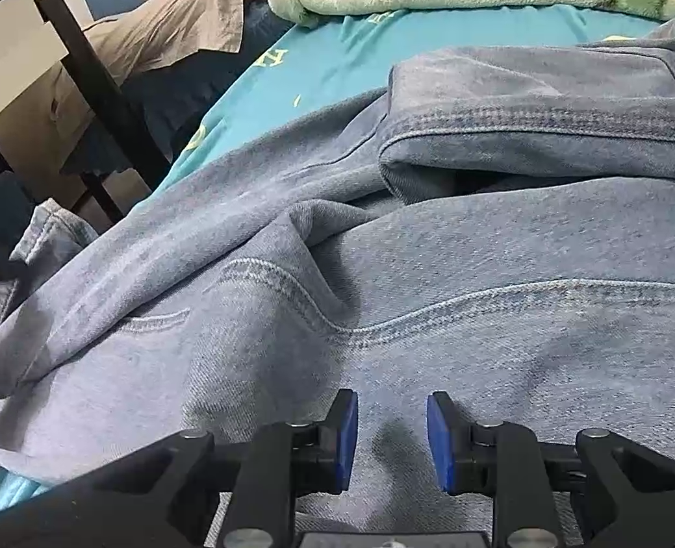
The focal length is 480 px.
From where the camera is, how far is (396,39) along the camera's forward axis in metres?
0.479

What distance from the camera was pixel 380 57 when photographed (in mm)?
464

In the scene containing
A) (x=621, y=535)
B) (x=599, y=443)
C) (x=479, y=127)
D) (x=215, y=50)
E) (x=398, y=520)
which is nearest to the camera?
(x=621, y=535)

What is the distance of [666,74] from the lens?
0.746 feet

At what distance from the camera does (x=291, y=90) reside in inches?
19.23

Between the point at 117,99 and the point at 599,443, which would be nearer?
the point at 599,443

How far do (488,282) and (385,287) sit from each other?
4.2cm

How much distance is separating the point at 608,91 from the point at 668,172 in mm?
87

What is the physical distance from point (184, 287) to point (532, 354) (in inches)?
6.40

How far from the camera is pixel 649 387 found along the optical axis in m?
0.132

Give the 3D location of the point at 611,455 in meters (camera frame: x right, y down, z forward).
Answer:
(0.049, 0.033, 0.073)

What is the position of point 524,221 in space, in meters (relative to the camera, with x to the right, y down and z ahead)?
(0.074, -0.021, 0.181)

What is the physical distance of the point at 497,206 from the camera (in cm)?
18.9

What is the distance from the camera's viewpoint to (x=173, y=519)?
6.3 centimetres

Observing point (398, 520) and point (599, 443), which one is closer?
point (599, 443)

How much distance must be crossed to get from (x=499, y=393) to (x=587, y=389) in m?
0.030

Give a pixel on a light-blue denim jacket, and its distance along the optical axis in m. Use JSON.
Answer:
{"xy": [523, 328], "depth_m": 0.157}

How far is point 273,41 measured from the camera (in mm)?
921
